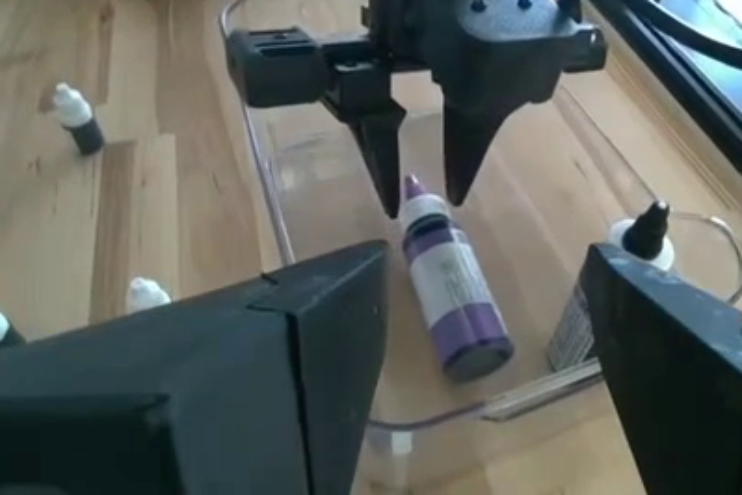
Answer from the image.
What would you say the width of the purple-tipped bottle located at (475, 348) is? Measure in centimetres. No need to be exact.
That'd be about 3 centimetres.
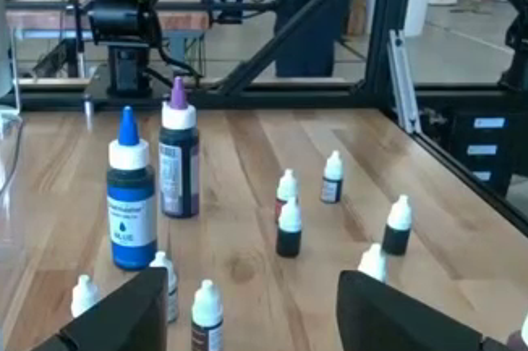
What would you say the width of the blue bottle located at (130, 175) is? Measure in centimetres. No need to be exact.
That'd be about 3 centimetres.
